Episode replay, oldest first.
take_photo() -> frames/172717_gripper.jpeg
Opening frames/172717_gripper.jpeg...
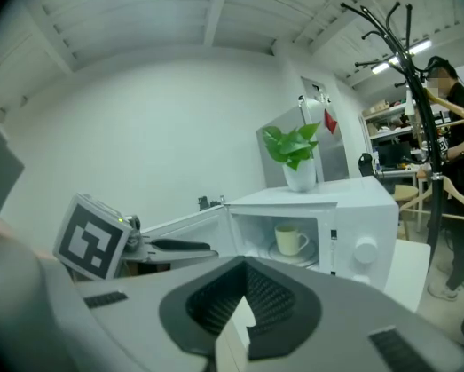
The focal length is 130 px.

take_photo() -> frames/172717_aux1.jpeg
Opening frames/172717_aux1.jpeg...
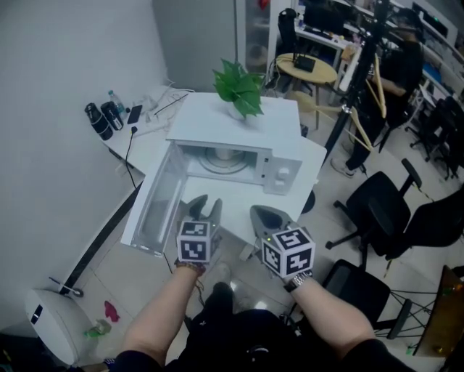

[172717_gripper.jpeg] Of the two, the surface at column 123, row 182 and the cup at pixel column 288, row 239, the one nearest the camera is the cup at pixel column 288, row 239.
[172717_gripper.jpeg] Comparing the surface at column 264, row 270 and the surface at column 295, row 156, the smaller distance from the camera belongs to the surface at column 264, row 270.
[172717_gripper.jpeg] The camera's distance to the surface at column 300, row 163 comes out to 31.6 cm.
